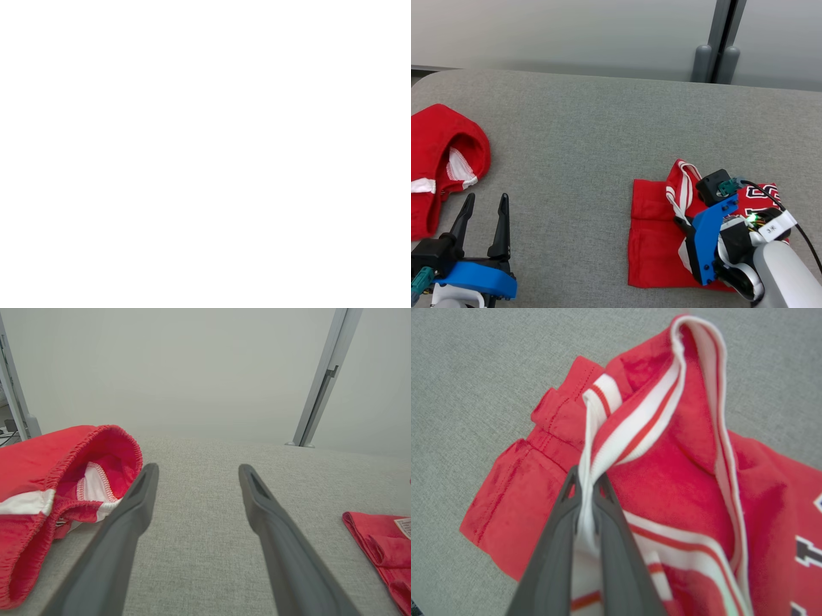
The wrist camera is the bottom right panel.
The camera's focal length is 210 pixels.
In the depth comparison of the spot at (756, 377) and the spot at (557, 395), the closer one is the spot at (557, 395).
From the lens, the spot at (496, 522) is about 5 inches away.
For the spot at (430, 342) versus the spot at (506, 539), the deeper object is the spot at (430, 342).
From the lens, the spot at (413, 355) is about 7 inches away.
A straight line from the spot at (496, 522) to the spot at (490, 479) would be 1 inch long.
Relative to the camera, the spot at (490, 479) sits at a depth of 5 inches.
